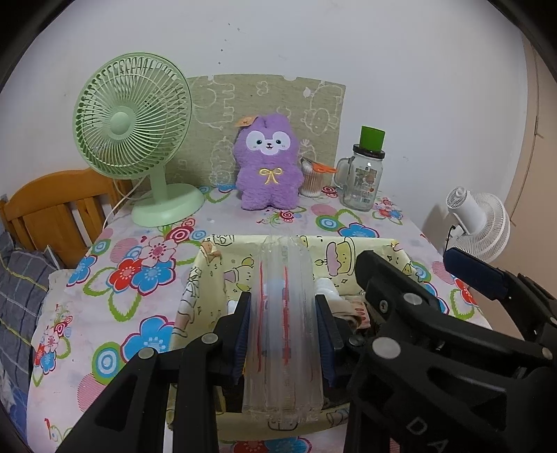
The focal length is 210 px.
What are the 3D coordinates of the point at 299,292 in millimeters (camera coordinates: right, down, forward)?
(10, 26, 109)

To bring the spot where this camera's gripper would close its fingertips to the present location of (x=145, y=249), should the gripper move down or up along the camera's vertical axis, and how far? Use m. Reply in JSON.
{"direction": "up", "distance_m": 0.025}

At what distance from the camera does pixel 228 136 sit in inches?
18.01

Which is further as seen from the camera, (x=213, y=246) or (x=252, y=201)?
(x=252, y=201)

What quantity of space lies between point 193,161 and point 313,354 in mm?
522

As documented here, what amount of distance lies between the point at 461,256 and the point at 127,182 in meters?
0.66

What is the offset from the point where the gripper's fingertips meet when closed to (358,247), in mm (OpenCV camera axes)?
(77, -31, 71)

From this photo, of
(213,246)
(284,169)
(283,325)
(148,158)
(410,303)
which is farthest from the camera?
(284,169)

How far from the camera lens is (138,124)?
0.22 meters

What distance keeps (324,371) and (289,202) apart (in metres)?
0.38

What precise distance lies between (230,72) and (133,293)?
479mm

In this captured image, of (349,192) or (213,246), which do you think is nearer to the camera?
(213,246)

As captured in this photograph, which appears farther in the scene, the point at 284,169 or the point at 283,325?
the point at 284,169

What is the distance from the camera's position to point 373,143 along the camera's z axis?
375 millimetres

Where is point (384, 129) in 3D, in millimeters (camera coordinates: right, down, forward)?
(287, -316, 480)

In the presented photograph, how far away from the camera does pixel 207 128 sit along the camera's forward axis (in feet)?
1.43

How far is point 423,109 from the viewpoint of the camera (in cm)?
43.7

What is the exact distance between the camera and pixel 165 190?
0.40 metres

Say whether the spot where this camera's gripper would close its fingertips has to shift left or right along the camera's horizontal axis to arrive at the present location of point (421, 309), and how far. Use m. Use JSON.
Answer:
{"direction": "right", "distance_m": 0.047}

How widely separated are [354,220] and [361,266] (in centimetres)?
34.4

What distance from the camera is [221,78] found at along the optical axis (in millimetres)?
366

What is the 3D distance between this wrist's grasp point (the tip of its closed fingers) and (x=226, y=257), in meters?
0.09

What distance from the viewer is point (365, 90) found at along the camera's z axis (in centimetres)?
41.0

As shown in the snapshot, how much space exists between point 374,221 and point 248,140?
31.5cm

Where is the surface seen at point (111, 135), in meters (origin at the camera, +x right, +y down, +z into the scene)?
(-0.246, -0.157, 0.208)

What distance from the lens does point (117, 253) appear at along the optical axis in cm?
29.6

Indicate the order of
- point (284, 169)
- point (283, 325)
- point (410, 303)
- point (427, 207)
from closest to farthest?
1. point (410, 303)
2. point (283, 325)
3. point (284, 169)
4. point (427, 207)
